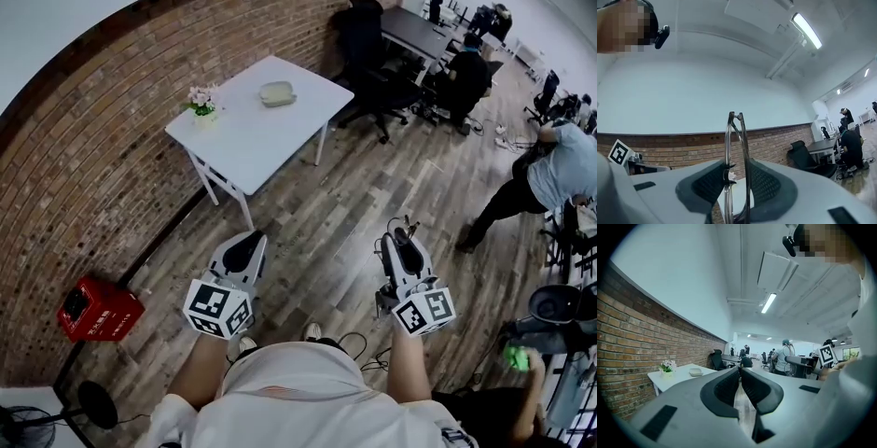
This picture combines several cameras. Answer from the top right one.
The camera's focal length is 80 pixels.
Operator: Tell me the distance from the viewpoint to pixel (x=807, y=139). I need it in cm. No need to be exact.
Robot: 196 cm
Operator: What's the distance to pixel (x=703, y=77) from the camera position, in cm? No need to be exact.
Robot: 129 cm
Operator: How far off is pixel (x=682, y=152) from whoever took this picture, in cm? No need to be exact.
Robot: 86 cm
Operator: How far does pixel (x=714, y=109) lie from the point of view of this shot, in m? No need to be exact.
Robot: 1.13 m
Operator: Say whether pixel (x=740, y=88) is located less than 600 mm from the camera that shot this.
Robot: No
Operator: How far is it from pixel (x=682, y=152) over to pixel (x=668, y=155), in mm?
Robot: 179 mm
